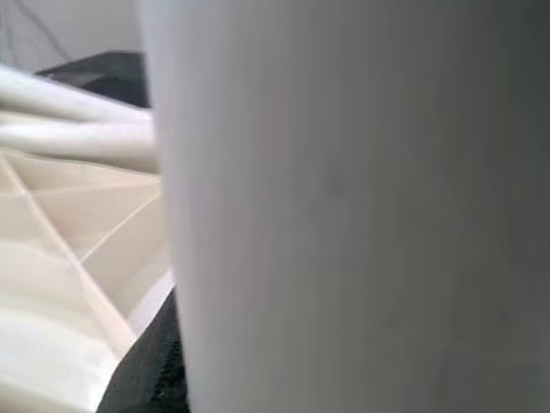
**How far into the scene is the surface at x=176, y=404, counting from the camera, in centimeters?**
The camera is 6.5 centimeters from the surface at x=176, y=404.

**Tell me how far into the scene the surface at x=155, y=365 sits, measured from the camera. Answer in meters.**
Its depth is about 0.068 meters.

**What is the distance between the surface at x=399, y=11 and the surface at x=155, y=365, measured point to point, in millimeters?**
Looks like 56 millimeters.

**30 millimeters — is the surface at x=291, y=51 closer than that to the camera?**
nope

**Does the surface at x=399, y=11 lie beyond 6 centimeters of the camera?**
nope

